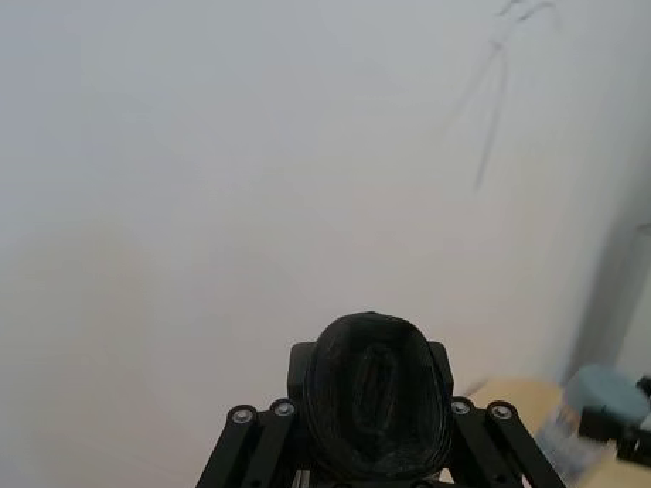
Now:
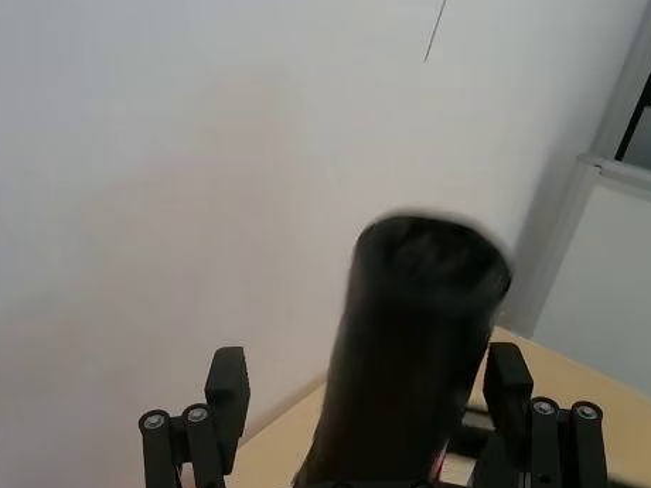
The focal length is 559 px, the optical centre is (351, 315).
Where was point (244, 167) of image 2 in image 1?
[339, 294]
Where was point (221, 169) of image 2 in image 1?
[324, 298]
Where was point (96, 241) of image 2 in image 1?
[245, 358]
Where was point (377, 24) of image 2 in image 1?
[433, 177]
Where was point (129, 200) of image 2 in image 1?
[265, 329]
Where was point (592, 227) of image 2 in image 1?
out of view
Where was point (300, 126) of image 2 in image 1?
[379, 258]
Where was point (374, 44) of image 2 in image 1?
[432, 191]
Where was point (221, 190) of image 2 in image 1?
[324, 312]
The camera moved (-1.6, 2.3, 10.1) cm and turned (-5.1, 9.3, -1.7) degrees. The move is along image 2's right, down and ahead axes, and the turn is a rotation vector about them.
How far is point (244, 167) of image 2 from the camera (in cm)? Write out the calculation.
In image 1: (339, 294)
Lens distortion: small
Corrected for the turn = (339, 294) rotated by (5.1, -9.3, 1.7) degrees = (248, 241)
Shift in y = 241 - 167 = 74 px
Pixels from centre = 241 - 315 = -74 px
Depth = (focal length × move down - pixels from centre × move ahead) / shift = (559 × 2.3 - (-74) × 10.1) / 74 = (1285.7 - (-747.4)) / 74 = 2033.1 / 74 = 27.5 cm
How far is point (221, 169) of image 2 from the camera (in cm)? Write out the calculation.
In image 1: (324, 298)
Lens distortion: small
Corrected for the turn = (324, 298) rotated by (5.1, -9.3, 1.7) degrees = (232, 245)
Shift in y = 245 - 169 = 76 px
Pixels from centre = 245 - 315 = -70 px
Depth = (focal length × move down - pixels from centre × move ahead) / shift = (559 × 2.3 - (-70) × 10.1) / 76 = (1285.7 - (-707)) / 76 = 1992.7 / 76 = 26.2 cm
